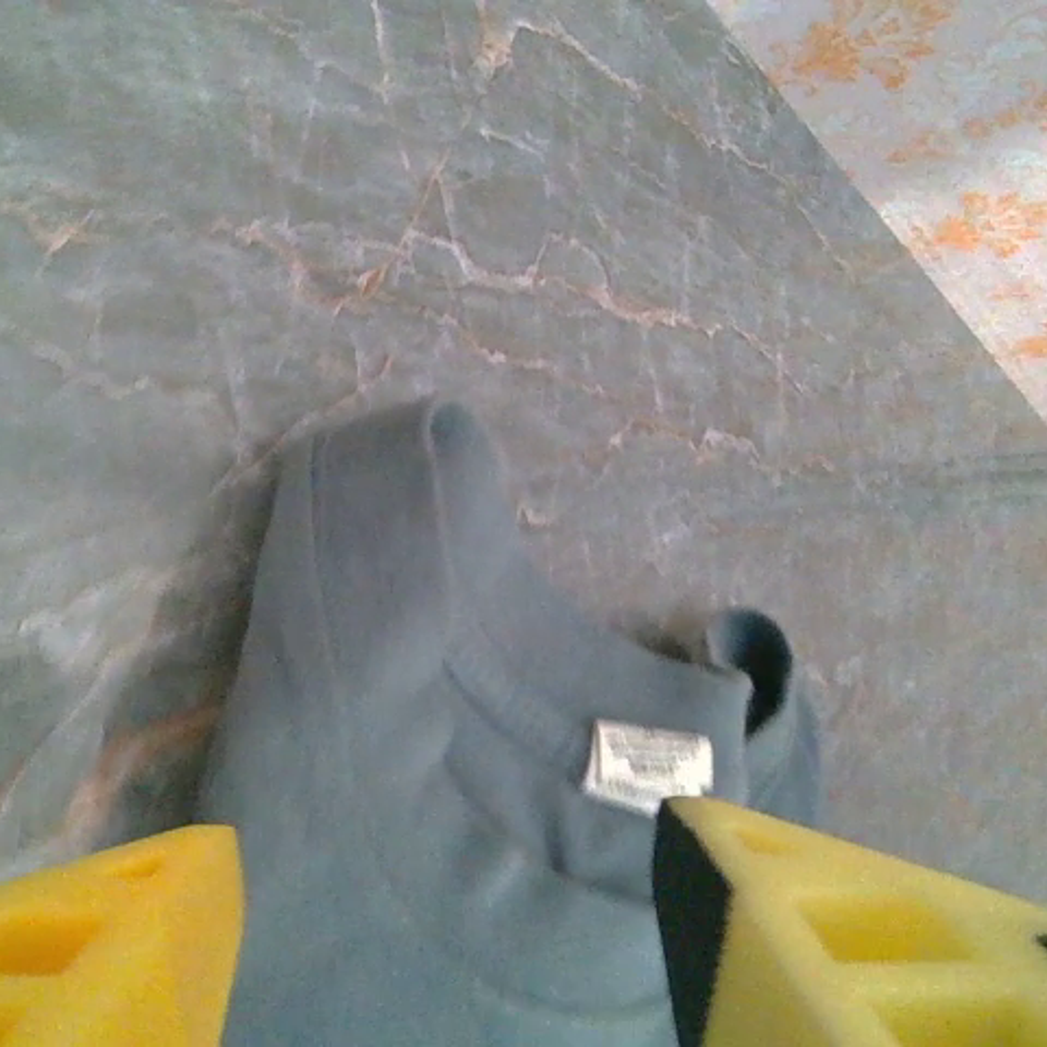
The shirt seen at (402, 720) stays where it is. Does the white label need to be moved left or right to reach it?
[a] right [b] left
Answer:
[b]
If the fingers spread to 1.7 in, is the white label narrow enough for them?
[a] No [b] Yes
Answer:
[b]
